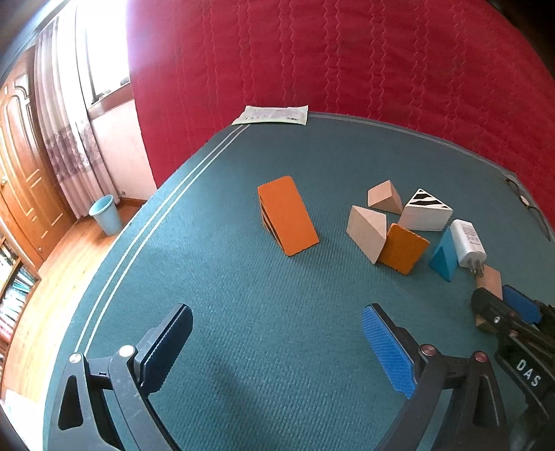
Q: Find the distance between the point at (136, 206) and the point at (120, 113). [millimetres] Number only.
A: 776
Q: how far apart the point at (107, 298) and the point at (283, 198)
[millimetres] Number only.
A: 180
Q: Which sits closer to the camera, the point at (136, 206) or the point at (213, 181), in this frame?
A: point at (213, 181)
